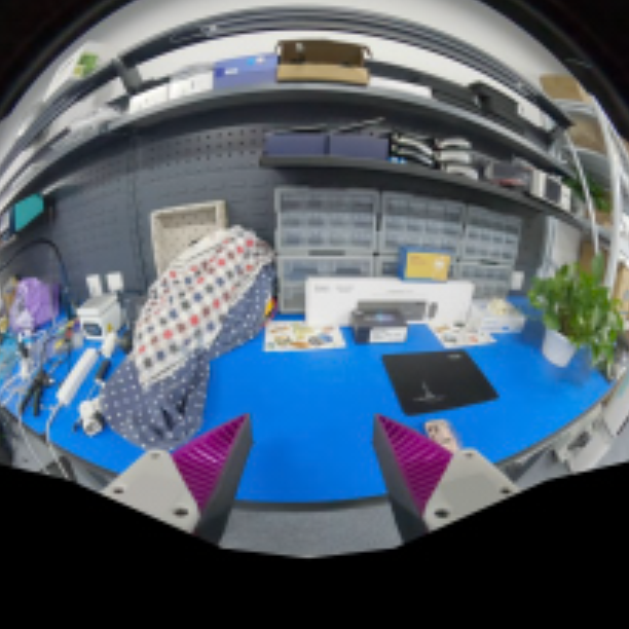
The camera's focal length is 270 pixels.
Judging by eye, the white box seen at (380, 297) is 30 inches from the camera.
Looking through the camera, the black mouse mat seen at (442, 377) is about 23 inches away.
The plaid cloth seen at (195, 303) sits 23 inches from the camera.
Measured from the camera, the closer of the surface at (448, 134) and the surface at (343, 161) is the surface at (343, 161).
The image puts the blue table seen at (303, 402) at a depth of 21 inches.
